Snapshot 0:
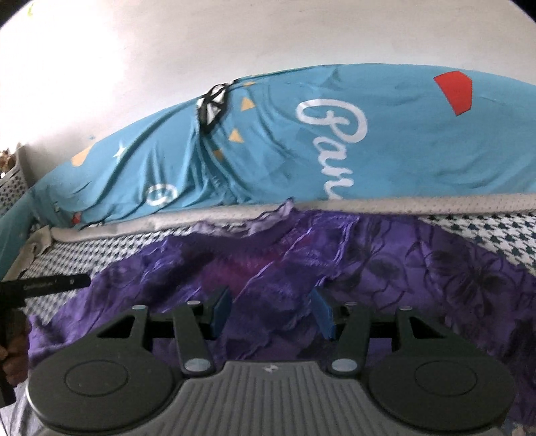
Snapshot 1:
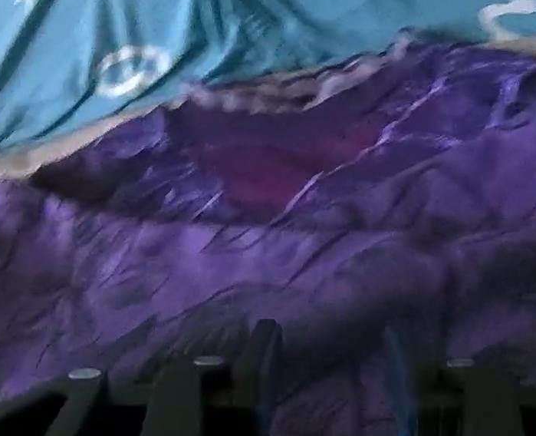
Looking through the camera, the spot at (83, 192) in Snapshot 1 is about 14.7 inches away.
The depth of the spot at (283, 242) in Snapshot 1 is 9.6 inches.
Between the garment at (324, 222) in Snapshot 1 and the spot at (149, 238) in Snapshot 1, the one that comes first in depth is the garment at (324, 222) in Snapshot 1.
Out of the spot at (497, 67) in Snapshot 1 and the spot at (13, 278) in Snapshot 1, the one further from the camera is the spot at (13, 278) in Snapshot 1.
